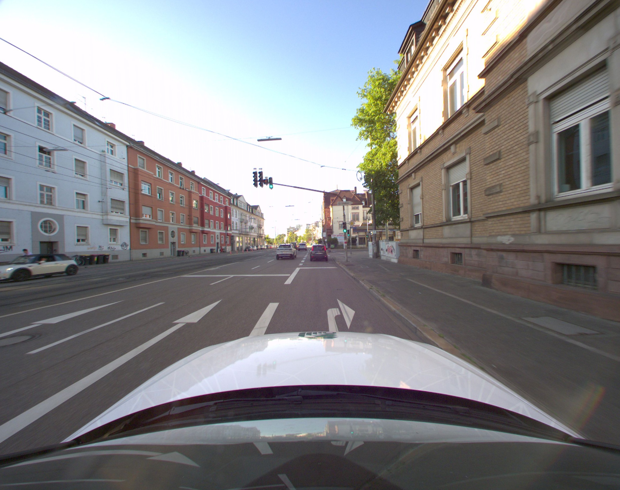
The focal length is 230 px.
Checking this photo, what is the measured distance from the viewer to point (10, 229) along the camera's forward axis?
18.3m

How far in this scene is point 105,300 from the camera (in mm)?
6602

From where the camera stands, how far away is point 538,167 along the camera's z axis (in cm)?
506

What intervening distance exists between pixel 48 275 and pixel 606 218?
878 inches

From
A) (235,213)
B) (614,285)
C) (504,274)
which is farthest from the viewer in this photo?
(235,213)

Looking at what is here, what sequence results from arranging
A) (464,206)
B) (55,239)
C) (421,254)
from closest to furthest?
(464,206) → (421,254) → (55,239)

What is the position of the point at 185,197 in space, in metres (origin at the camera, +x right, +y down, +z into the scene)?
(-23.98, -8.48, 43.12)

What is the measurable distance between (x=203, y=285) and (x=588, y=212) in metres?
10.6

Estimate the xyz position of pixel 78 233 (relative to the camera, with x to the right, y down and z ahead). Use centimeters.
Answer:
(-2409, -100, 2369)

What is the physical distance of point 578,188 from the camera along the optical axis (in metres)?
4.45

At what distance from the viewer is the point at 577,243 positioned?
425cm

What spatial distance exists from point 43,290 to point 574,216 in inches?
619

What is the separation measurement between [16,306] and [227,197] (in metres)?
61.2

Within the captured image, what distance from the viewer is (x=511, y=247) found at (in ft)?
18.5

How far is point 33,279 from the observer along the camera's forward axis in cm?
1280

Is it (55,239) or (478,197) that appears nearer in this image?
(478,197)

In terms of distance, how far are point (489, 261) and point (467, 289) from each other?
0.96 meters

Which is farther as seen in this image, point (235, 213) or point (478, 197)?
point (235, 213)

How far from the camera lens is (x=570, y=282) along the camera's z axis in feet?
14.9

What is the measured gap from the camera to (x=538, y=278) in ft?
16.6

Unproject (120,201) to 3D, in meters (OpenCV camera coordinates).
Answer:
(-23.50, -5.03, 28.06)

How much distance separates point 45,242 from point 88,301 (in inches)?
910

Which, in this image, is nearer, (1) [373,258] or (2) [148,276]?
(2) [148,276]
